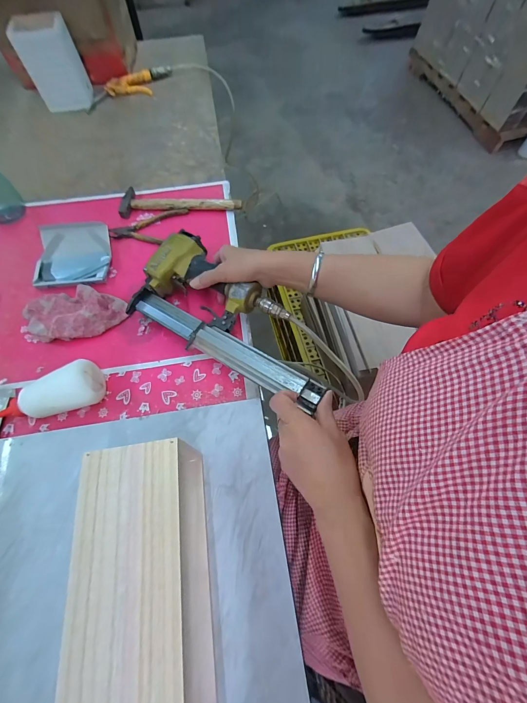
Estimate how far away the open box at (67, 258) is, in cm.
53.2
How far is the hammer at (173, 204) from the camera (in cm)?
59.9
